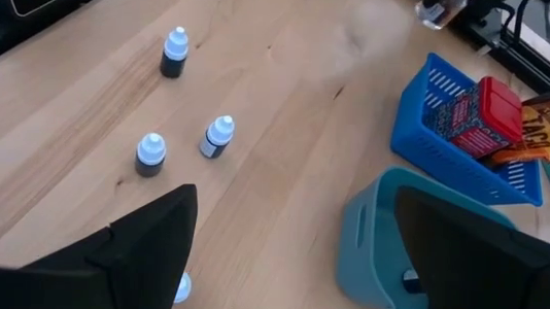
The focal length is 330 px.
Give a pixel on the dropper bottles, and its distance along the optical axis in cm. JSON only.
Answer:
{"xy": [215, 135], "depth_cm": 23.9}

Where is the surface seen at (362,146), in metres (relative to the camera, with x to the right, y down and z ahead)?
(0.088, -0.008, 0.339)

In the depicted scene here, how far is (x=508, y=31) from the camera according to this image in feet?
1.782

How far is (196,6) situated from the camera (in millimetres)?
326

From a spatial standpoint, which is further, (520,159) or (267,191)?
(520,159)

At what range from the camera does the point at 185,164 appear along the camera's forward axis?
0.256 m

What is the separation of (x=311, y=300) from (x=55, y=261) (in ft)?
0.733

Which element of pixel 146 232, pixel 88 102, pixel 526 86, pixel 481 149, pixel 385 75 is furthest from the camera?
pixel 526 86

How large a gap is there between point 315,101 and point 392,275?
0.175m

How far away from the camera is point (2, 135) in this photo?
0.213 meters

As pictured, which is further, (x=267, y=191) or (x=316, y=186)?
(x=316, y=186)

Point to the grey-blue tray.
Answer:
[393,238]

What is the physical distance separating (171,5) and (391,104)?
0.259 metres

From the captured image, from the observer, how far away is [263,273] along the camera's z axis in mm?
247

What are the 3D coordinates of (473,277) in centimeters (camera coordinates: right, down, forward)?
(4.3, 2.7, 7.3)

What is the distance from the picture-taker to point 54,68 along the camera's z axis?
9.62 inches

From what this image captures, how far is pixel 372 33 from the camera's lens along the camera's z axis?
0.429 meters

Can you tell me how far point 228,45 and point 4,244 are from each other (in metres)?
0.233

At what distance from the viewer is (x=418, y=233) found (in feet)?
0.307
